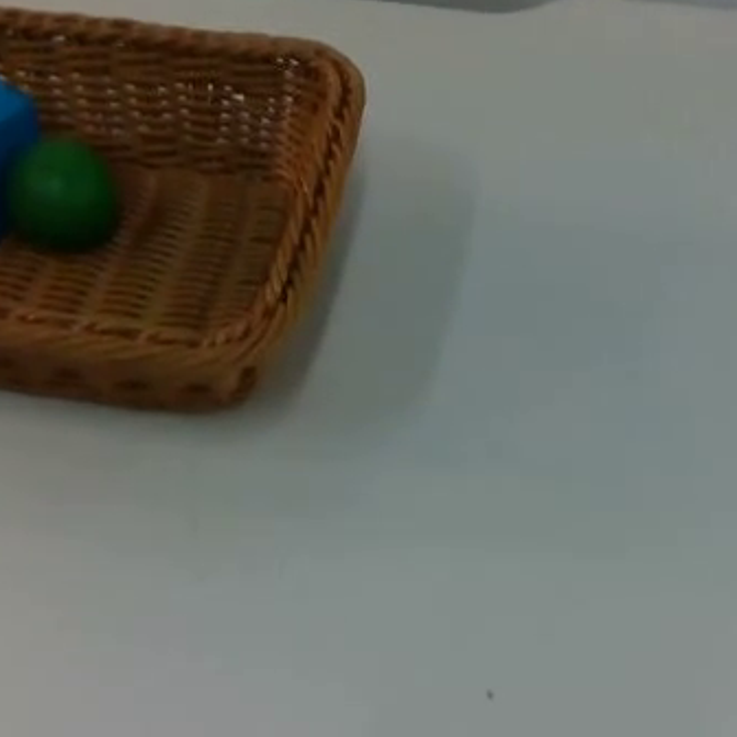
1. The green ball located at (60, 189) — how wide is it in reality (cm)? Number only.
4.4
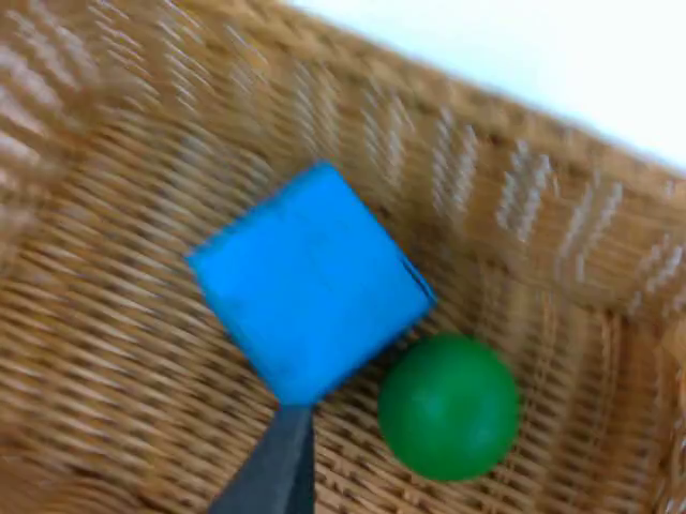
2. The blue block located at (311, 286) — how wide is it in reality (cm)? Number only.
5.8
